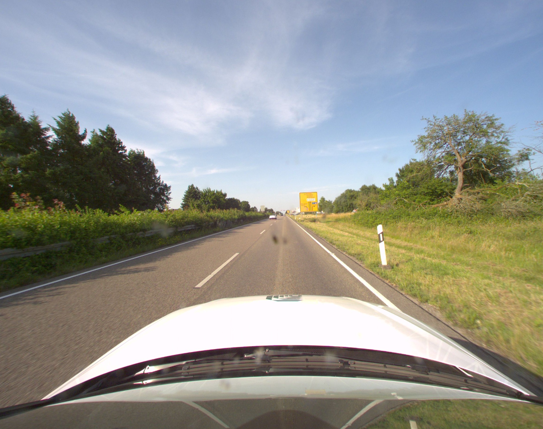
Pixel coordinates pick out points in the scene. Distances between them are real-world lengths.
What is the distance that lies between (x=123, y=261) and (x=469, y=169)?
29.2m

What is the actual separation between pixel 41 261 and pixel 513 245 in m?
15.0

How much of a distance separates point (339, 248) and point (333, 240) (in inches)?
119

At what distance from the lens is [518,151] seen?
1810 centimetres

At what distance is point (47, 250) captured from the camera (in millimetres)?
6622

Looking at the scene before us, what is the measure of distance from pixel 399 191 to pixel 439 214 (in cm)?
1575

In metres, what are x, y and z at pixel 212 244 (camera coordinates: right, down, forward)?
(-2.96, 1.51, 11.19)

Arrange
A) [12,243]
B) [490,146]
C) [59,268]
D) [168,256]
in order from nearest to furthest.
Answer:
[12,243] → [59,268] → [168,256] → [490,146]

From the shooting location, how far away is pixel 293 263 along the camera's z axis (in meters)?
6.62

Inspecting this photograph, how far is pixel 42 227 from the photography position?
614 centimetres

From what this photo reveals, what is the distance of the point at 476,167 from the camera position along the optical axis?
838 inches

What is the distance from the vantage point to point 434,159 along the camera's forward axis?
2278 cm

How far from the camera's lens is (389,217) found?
1839 cm

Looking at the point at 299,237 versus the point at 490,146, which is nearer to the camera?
the point at 299,237

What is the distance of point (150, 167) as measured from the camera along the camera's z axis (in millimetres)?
45892

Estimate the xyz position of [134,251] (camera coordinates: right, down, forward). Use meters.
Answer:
(-5.42, 1.47, 9.01)

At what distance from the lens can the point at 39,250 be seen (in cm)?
639

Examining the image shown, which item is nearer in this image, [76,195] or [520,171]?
[520,171]

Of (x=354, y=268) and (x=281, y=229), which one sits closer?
(x=354, y=268)

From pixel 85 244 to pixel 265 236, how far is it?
9089 mm

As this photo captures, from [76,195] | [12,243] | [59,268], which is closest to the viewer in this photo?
[12,243]

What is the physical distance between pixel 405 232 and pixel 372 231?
2.46m

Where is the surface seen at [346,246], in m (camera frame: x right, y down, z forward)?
(3.45, 1.46, 9.91)
